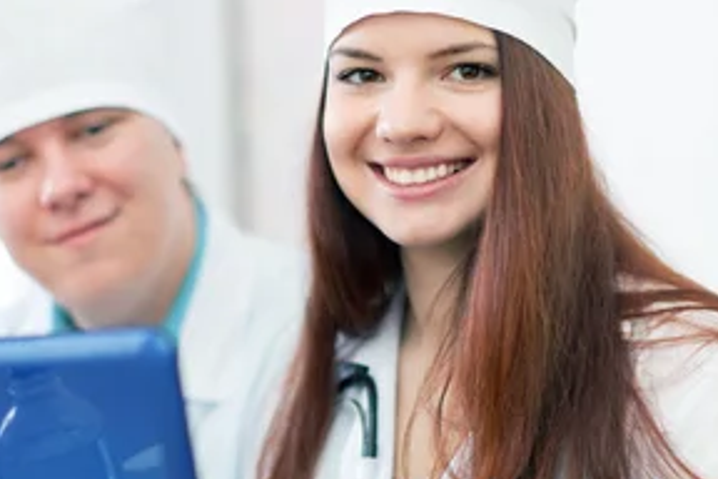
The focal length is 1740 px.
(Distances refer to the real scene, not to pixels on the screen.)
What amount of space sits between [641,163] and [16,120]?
87 centimetres

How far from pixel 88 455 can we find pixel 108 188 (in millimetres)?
1260

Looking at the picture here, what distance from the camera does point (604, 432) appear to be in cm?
147

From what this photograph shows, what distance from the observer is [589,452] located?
1.47 metres

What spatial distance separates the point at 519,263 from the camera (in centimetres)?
153

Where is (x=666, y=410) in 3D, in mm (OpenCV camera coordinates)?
(255, 142, 1462)

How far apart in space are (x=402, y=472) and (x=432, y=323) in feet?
0.52

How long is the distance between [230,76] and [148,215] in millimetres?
891

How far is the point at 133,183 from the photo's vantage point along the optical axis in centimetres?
226

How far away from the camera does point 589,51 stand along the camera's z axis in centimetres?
252

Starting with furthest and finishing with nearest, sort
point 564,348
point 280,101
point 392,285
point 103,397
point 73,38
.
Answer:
point 280,101, point 73,38, point 392,285, point 564,348, point 103,397

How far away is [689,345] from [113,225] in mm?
970

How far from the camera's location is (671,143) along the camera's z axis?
2.41 metres

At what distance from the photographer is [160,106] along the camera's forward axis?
7.60ft

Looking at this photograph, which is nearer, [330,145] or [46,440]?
[46,440]

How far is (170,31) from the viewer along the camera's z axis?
126 inches

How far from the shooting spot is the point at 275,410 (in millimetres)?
1797

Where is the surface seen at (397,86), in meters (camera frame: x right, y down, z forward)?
(0.03, -0.14, 1.60)

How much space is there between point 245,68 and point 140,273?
920 millimetres

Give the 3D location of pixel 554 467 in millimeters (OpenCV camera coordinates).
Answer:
(165, 193, 1481)

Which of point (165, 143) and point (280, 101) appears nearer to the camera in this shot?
point (165, 143)

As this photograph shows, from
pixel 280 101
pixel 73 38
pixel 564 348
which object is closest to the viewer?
pixel 564 348

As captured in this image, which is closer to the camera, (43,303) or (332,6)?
(332,6)
